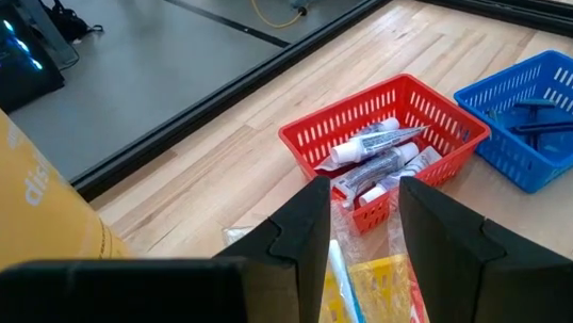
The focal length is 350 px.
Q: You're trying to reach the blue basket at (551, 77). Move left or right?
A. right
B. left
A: A. right
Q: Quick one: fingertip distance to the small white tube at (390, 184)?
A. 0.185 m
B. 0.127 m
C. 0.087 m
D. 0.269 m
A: A. 0.185 m
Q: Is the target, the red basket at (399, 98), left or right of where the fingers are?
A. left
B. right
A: B. right
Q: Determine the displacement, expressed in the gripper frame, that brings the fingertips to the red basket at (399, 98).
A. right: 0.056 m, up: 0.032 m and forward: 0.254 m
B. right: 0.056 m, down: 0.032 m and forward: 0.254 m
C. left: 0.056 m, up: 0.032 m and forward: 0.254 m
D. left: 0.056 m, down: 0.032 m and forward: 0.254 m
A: B. right: 0.056 m, down: 0.032 m and forward: 0.254 m
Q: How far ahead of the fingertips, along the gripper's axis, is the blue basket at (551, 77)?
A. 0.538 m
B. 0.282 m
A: B. 0.282 m
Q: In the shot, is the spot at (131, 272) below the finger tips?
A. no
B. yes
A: B. yes
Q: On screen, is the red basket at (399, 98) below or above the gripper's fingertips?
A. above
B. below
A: A. above
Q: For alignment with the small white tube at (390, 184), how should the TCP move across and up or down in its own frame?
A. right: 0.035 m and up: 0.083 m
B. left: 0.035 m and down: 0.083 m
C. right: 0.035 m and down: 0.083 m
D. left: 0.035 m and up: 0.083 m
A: C. right: 0.035 m and down: 0.083 m
